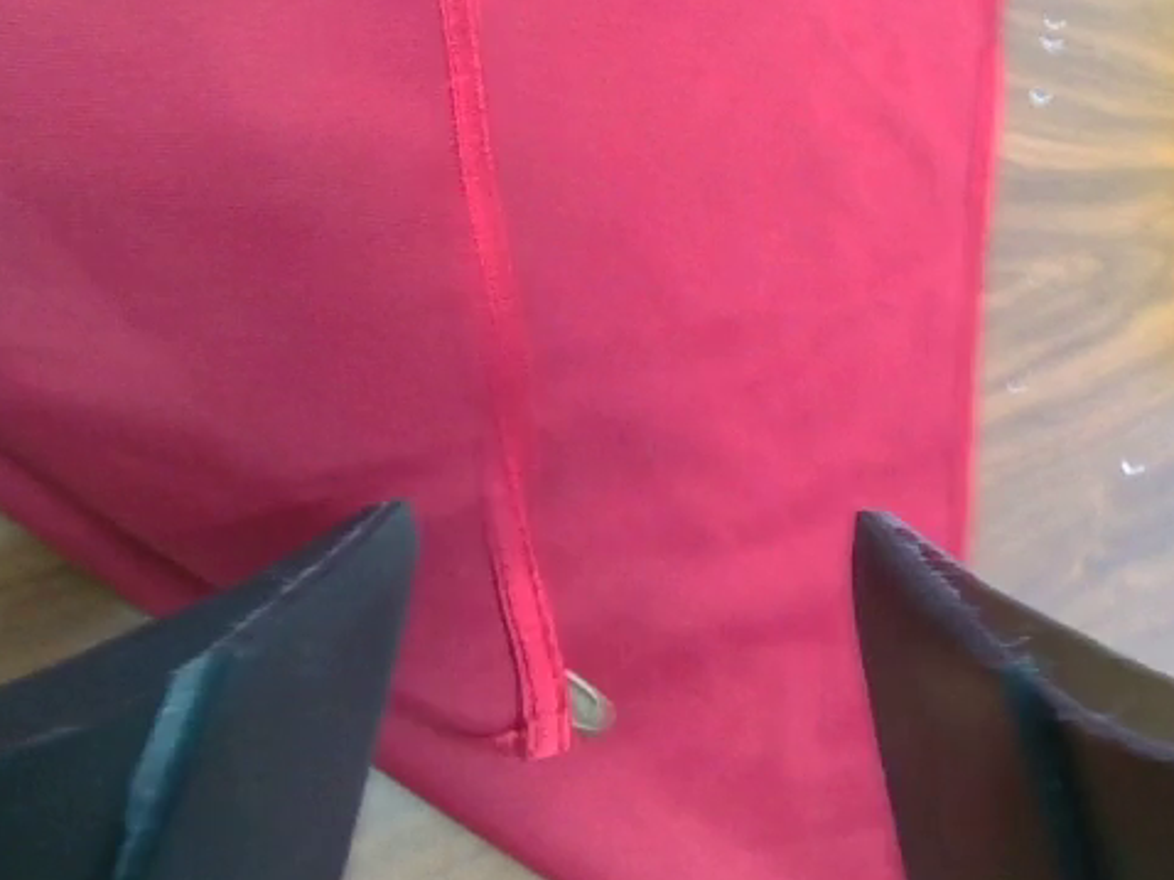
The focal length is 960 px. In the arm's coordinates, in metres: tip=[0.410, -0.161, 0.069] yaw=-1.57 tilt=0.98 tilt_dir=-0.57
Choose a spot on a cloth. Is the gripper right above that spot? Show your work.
Cloth: at (477, 148)
Spot straight below the gripper: (461, 477)
Offset right in the image ~ 0.003 m
Offset up in the image ~ 0.065 m
Image right, in the arm's axes = (cos(yaw), sin(yaw)) = (cos(-1.57), sin(-1.57)) = (0.001, -1.000)
Image up, in the arm's axes = (-sin(yaw), cos(yaw)) = (1.000, 0.001)
Move = offset right * image right + offset up * image up = 0.003 * (0.001, -1.000) + 0.065 * (1.000, 0.001) = (0.065, -0.003) m
Target = tip + move = (0.410, -0.161) + (0.065, -0.003) = (0.475, -0.164) m
Distance to move = sqrt(0.065**2 + (-0.003)**2) = 0.065 m
Lined up (within 0.02 m)? 0.065 >= 0.02, so no
